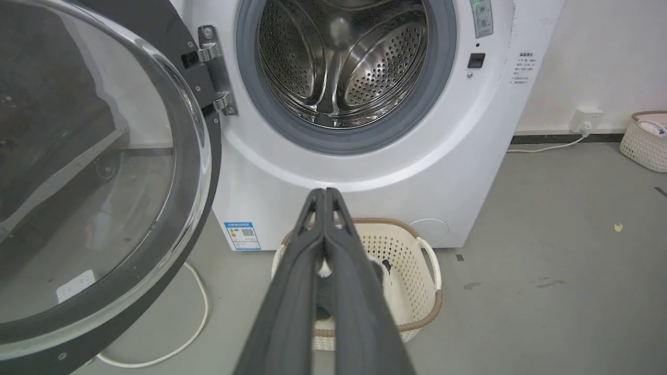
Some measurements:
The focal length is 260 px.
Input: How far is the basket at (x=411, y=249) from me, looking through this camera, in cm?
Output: Roughly 55.0 centimetres
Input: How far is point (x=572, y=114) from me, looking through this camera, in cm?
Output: Roughly 97.0 centimetres
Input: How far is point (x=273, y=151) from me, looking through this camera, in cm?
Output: Roughly 50.2 centimetres
